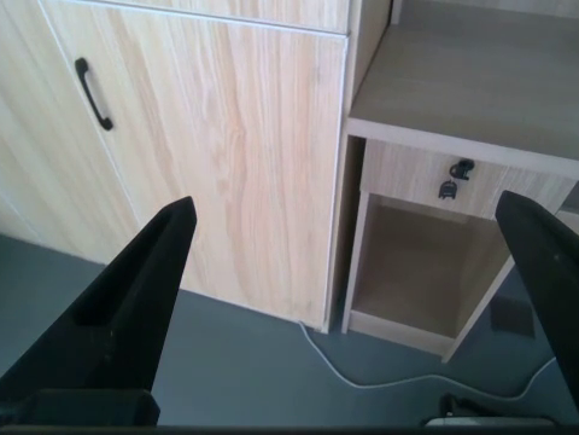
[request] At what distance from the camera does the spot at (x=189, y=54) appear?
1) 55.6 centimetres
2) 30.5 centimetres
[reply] 1)
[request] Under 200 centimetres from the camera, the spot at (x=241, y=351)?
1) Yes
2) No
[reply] 1)
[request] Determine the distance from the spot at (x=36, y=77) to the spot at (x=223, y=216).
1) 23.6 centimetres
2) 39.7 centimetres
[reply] 2)
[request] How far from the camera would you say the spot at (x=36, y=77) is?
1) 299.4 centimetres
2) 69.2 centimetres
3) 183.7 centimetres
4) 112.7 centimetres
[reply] 2)
